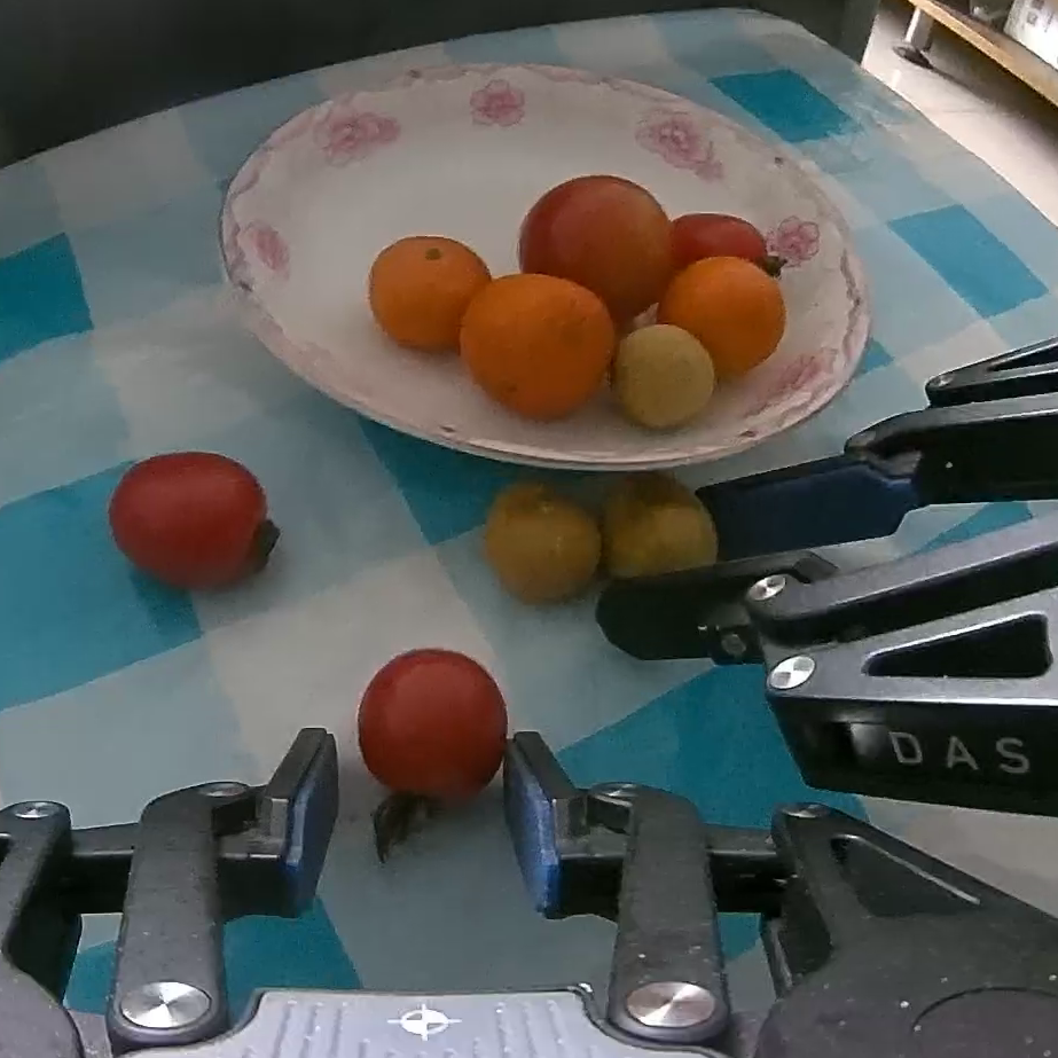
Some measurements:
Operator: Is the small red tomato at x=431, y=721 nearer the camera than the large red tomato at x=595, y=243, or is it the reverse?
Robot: The small red tomato
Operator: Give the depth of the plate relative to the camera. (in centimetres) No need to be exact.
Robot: 27 cm
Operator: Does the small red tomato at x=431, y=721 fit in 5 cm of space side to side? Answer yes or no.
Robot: Yes
